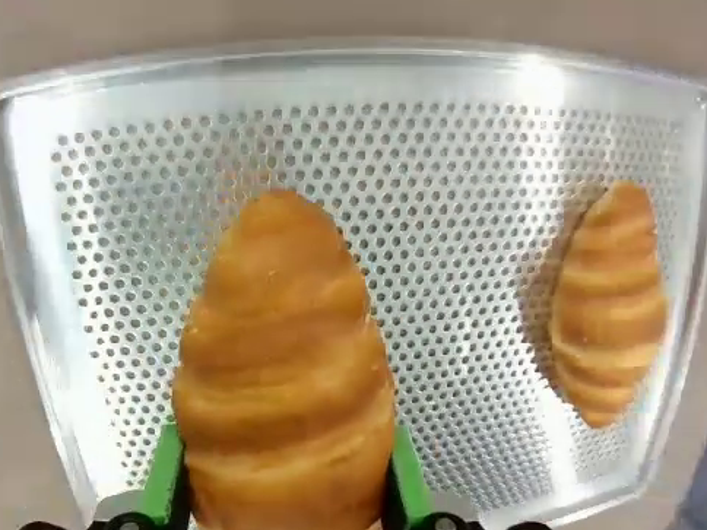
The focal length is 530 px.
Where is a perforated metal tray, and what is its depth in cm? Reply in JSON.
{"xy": [456, 158], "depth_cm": 23.7}
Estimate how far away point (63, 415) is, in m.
0.264
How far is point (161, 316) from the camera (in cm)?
25.3
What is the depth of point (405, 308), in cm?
26.7
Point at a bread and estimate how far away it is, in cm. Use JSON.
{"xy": [281, 384], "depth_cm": 11.2}
